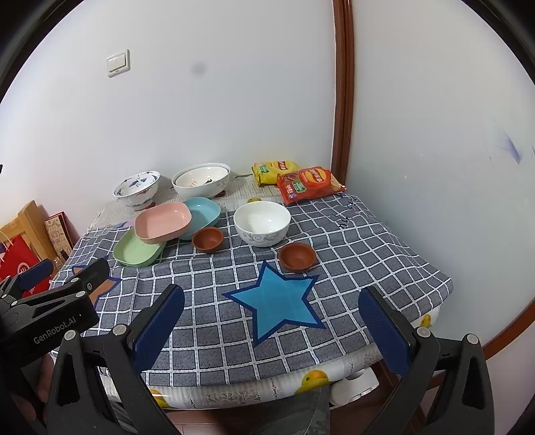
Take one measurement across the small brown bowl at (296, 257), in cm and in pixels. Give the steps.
Actual size ≈ 7.3 cm
Edge pixels: (278, 257), (315, 257)
Apparent size = 315 - 278 = 37 px
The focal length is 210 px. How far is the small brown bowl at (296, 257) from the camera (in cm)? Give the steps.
Distance from the camera = focal length * actual size / apparent size = 210 * 7.3 / 37 = 41.4 cm
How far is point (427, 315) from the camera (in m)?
0.288
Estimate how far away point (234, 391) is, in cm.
21.8
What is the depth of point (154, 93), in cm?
50.6
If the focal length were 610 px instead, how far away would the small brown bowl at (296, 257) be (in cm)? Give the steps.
Distance from the camera = focal length * actual size / apparent size = 610 * 7.3 / 37 = 120.4 cm
